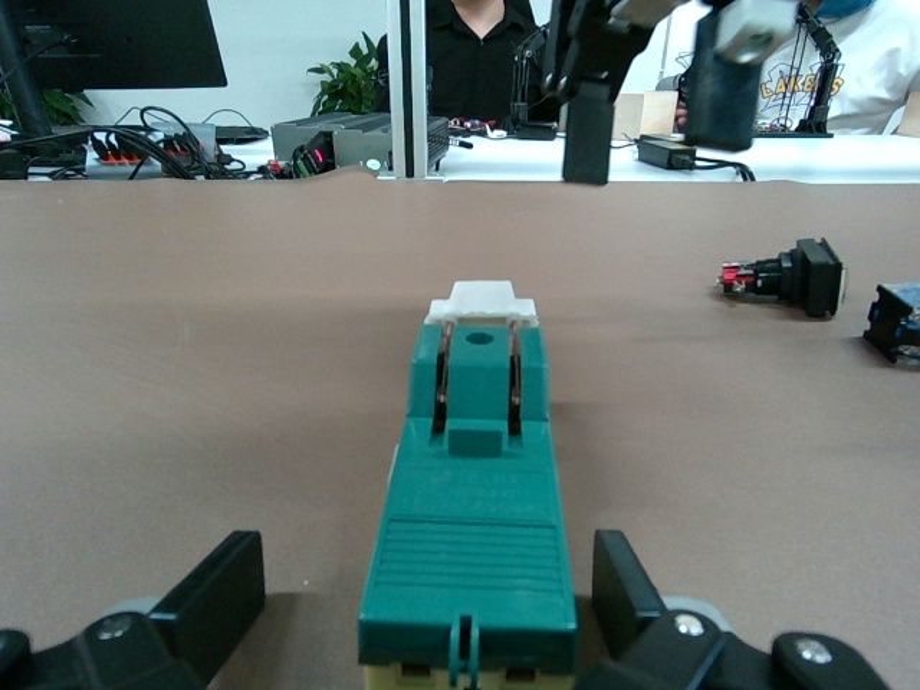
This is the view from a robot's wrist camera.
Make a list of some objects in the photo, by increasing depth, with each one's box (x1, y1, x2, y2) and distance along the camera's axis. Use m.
- black computer monitor: [0, 0, 227, 137]; 0.862 m
- black power adapter: [637, 135, 696, 170]; 0.899 m

